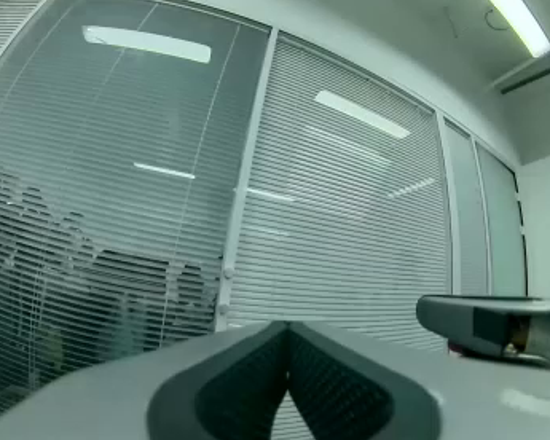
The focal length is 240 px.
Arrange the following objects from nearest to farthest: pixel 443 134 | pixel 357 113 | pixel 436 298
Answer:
1. pixel 436 298
2. pixel 357 113
3. pixel 443 134

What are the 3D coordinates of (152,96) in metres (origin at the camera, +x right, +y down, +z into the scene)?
(-0.432, -0.424, 0.734)

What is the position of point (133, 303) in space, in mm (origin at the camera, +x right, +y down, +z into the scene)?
(-394, 234, 606)

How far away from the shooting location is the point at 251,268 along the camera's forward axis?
73.6 centimetres

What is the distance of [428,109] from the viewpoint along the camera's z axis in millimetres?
1268

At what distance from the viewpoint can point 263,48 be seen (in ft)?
3.075

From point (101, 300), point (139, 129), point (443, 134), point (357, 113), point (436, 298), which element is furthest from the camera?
point (443, 134)

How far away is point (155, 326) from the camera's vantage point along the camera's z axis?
24.17 inches

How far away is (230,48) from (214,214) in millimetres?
724

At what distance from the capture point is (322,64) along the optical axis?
1.046 metres

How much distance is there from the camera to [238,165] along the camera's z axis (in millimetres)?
788

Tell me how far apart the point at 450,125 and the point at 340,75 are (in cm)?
90.8

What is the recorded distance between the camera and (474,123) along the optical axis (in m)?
1.490

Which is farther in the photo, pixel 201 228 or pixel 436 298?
pixel 201 228

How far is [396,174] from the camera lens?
40.49 inches

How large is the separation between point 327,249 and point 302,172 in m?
0.294

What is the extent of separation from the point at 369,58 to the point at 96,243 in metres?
1.574

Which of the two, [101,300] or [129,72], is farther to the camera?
[129,72]

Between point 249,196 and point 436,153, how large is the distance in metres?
1.123

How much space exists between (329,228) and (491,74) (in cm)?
316.9

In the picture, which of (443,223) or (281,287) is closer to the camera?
(281,287)

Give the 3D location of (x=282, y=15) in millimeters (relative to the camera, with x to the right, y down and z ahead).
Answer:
(28, -1094, 1040)

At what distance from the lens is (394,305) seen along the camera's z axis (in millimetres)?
869
